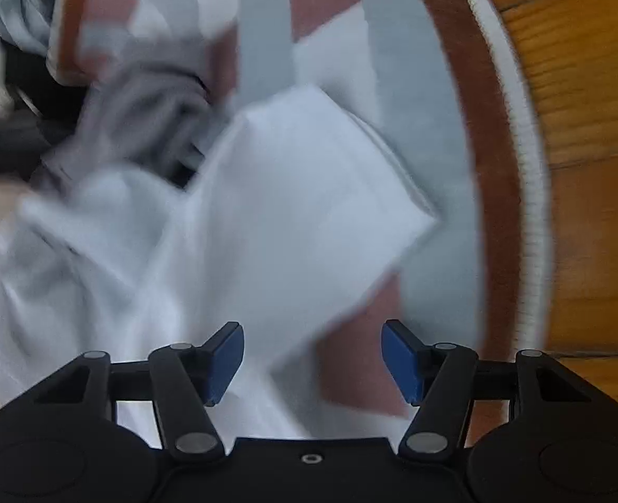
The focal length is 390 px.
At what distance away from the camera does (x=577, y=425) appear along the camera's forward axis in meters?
0.053

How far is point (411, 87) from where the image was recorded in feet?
0.444

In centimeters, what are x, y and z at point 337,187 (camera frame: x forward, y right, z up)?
(15.9, 1.2, 2.6)

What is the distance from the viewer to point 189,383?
0.251 ft

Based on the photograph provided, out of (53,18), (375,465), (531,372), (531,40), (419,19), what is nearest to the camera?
(375,465)

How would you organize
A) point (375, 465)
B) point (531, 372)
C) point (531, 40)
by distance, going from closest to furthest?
point (375, 465) → point (531, 372) → point (531, 40)

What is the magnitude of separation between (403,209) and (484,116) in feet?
0.147

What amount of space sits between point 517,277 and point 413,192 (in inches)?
1.91

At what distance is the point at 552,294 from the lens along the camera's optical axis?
3.90 inches

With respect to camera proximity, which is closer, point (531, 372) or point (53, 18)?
point (531, 372)

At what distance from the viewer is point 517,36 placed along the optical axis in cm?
10.1

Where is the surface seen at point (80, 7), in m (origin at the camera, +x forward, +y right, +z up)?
(0.304, -0.252, 0.264)

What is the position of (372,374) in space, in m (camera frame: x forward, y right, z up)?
(0.152, 0.026, -0.051)

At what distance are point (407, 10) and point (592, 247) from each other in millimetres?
115

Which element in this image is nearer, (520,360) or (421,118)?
(520,360)

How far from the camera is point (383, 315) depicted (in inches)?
5.83

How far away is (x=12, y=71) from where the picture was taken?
0.354m

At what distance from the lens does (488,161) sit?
4.51 inches

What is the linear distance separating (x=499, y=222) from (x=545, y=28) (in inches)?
2.69

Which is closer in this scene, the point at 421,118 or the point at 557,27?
the point at 557,27

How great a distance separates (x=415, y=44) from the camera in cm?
13.2

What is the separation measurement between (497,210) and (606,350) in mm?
57

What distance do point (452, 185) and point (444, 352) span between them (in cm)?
6.0
